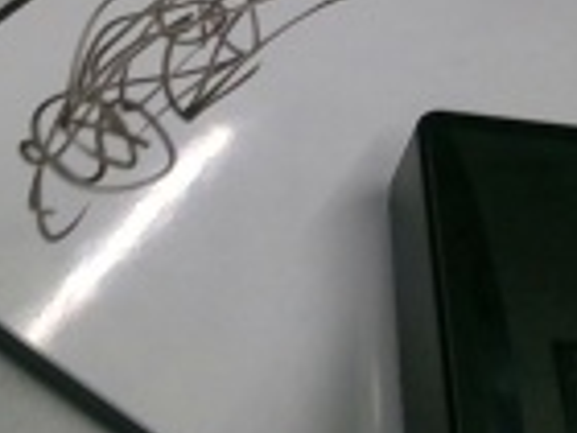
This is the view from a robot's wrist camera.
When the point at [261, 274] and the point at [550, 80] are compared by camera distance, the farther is the point at [550, 80].
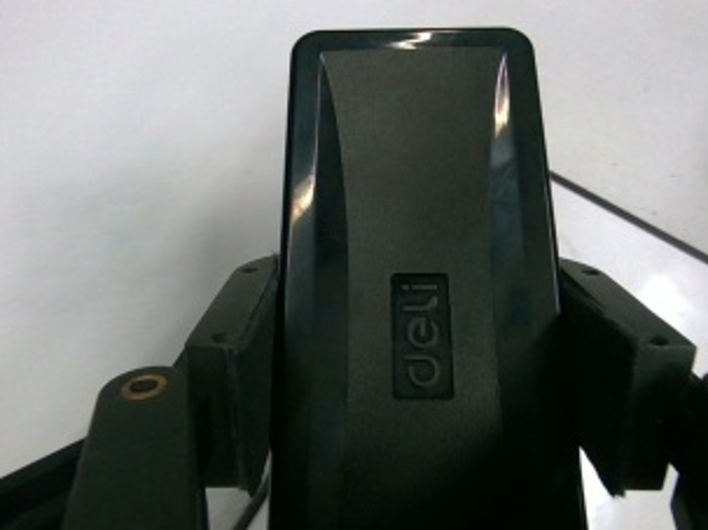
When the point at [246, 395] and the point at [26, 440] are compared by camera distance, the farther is the point at [26, 440].
